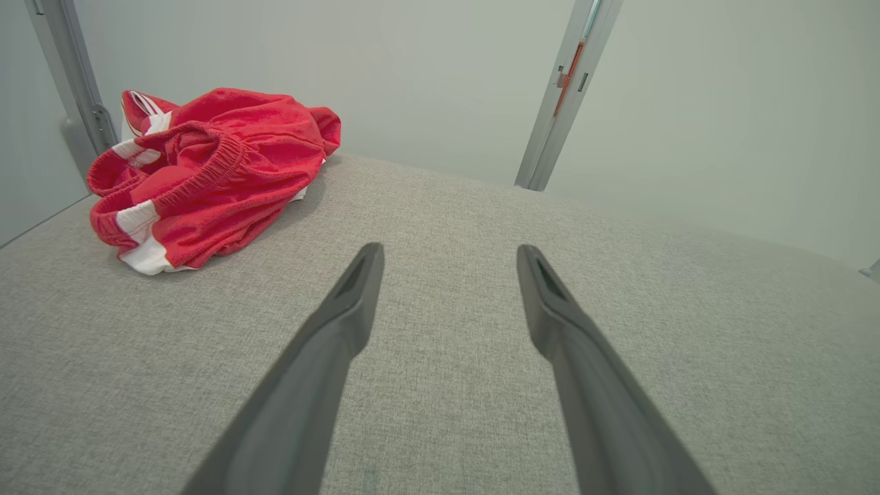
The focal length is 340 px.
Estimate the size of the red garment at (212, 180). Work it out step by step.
Physical span ≈ 18.3 cm
Edge pixels: (88, 183), (313, 178)
Apparent span = √((313 − 88)² + (183 − 178)²) = 225 px
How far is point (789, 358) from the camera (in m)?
0.275
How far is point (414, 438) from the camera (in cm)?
17.9
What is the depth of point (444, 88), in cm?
67.6
